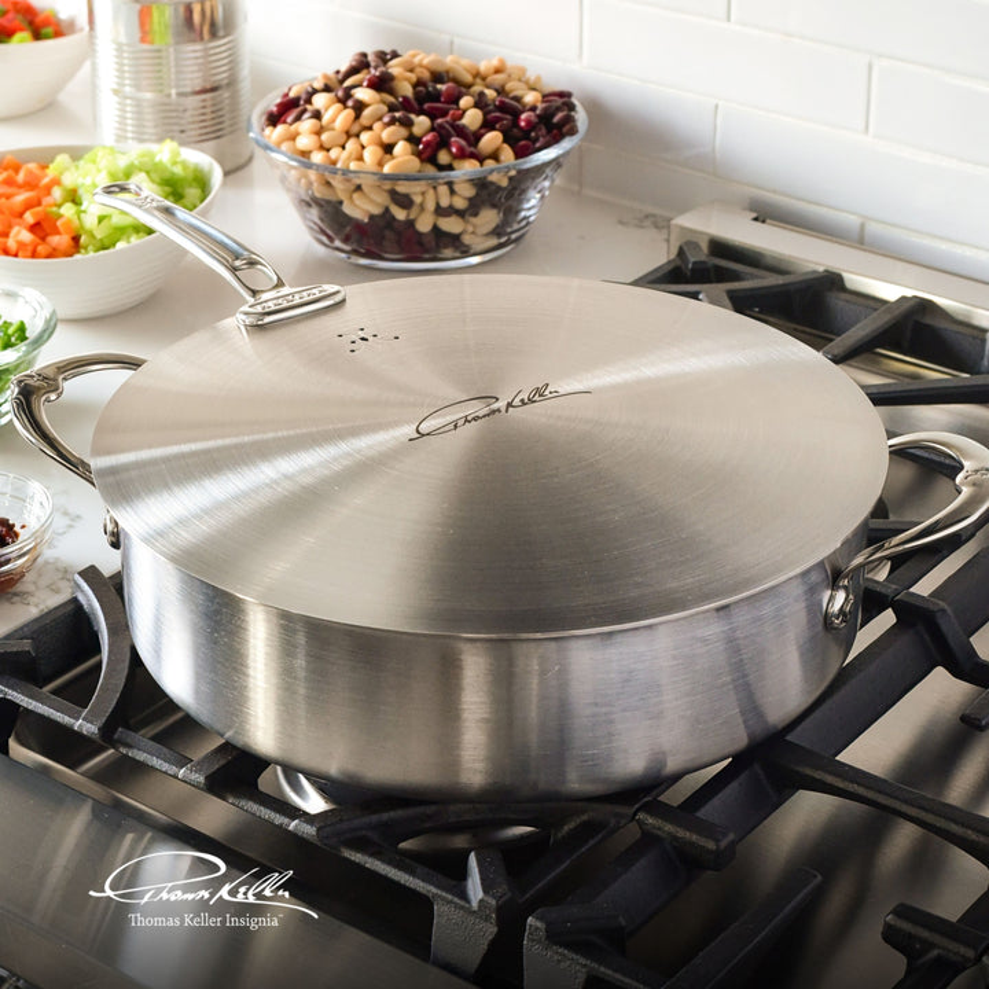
1. How far is the glass bowl of beans at <418, 155> from where the picture was taken (cm)? Return JSON.
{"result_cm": 134.7}
2. The brushed steel pot body at <485, 690> vs the surface at <537, 361>, which is nearer the lens? Return JSON.
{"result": "brushed steel pot body at <485, 690>"}
3. Tell me the distance from the viewpoint to the pot lid. (in cm) Return JSON.
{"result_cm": 95.4}
4. How far into the scene is the surface at <111, 646>, counting from the camera (cm)? Return JSON.
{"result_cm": 101.7}
5. Estimate the distance from the camera to the surface at <702, 87>. (in cm) Return JSON.
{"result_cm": 142.2}
6. Where along the depth axis is the surface at <147, 559>, counting from the camera (cm)? Return JSON.
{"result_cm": 91.9}
